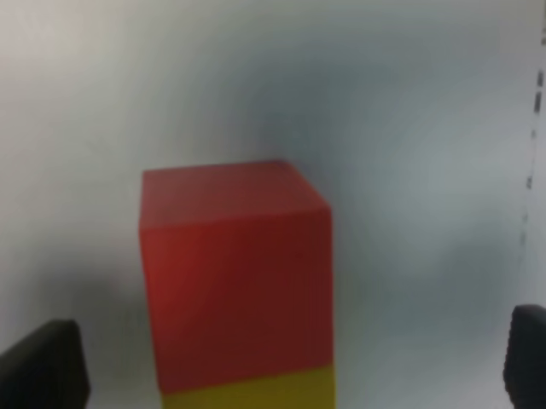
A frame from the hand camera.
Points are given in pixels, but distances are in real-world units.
Now find how far pixel (118, 268) is from pixel (465, 59).

Best guess: 0.125 metres.

does pixel (460, 221) sit further than 0.3 metres away from the lens
True or false?

False

Which one is closer to the lens, pixel (465, 59) or pixel (508, 222), in this image?

Should be pixel (465, 59).

Work out how far pixel (526, 214) is from the camera's viewpoint.

It's about 0.188 metres away.

Depth of pixel (118, 268) from the viewer?

About 0.157 metres from the camera.

How far off is pixel (526, 214) from pixel (508, 222)?

Somewhere around 0.007 metres.

Under 0.068 metres from the camera, pixel (153, 52)? True or false?

False

From the viewpoint of this shot, is pixel (113, 22) under 0.06 metres away? True or false?

False

